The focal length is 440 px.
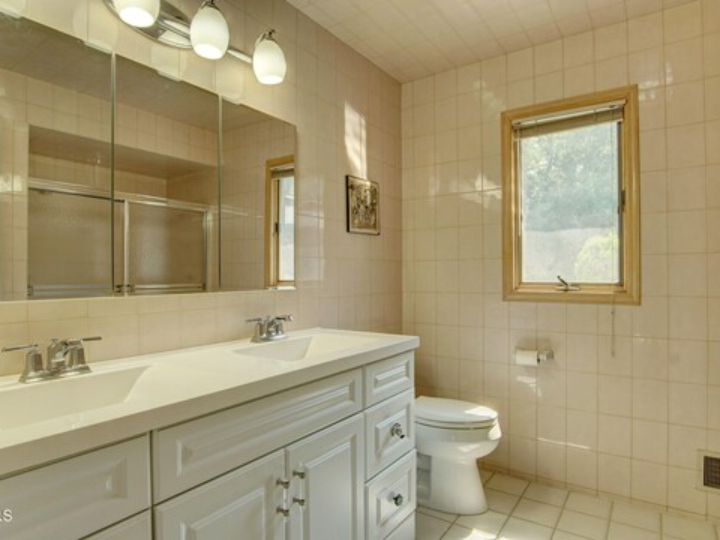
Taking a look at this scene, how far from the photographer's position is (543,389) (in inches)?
91.0

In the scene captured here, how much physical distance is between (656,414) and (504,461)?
80 centimetres

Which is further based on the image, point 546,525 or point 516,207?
point 516,207

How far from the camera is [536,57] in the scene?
92.0 inches

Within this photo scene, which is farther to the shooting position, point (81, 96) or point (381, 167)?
point (381, 167)

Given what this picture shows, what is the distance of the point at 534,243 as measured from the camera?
2.41 m

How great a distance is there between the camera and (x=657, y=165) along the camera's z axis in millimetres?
2049

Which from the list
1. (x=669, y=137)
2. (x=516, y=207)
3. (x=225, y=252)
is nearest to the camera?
(x=225, y=252)

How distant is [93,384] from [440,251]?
1.95 m

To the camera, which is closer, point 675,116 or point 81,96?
point 81,96

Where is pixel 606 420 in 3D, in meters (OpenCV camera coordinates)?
(1.22, 0.74, 2.16)

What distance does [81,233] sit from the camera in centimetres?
130

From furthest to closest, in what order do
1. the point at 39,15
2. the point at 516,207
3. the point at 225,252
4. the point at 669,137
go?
1. the point at 516,207
2. the point at 669,137
3. the point at 225,252
4. the point at 39,15

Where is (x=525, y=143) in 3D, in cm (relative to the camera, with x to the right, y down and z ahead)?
(92, -70, 243)

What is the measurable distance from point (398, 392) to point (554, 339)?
108cm

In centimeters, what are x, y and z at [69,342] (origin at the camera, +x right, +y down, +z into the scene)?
(-75, 19, 116)

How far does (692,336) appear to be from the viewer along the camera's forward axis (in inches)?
77.7

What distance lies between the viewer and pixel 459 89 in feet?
8.46

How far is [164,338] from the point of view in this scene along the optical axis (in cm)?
147

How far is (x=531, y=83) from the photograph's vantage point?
7.71 ft

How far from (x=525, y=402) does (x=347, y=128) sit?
174 cm

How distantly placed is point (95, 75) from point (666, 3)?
7.77ft

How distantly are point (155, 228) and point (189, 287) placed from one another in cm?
24
